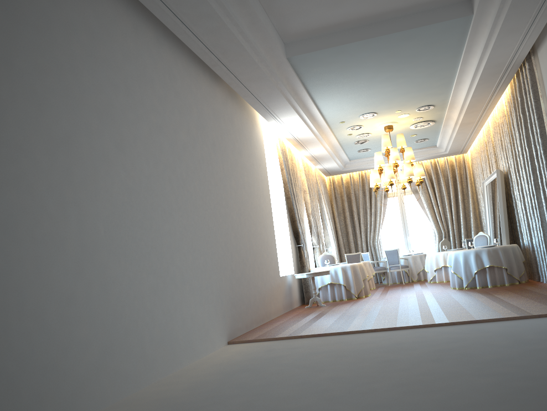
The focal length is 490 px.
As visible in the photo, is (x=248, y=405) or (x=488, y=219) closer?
(x=248, y=405)

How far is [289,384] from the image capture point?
13.8ft

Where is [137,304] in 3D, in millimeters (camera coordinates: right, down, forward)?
(-1354, 981, 4894)

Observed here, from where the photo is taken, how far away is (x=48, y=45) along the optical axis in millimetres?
4160

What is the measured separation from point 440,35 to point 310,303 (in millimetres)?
6098

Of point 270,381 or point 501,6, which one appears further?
point 501,6

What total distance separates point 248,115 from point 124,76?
188 inches

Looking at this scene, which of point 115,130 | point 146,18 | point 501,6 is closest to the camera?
point 115,130

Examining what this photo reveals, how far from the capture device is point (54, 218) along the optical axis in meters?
3.90

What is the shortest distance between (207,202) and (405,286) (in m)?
8.61

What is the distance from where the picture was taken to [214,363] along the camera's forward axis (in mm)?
5682

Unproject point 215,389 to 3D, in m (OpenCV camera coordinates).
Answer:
(-0.51, 1.63, 4.37)

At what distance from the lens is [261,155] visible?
1045 cm

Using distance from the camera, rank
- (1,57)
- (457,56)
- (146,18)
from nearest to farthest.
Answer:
(1,57) → (146,18) → (457,56)

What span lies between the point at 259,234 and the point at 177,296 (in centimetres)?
378

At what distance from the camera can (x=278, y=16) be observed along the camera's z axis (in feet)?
23.5

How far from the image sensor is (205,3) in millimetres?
5672

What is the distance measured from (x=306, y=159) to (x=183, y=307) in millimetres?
9990

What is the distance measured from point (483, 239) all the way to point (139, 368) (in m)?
9.91

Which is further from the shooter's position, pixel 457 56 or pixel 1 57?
pixel 457 56

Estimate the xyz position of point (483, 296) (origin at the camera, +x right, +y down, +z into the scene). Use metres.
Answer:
(3.78, 1.63, 8.84)

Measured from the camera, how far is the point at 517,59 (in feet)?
28.4

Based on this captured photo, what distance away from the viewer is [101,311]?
431cm
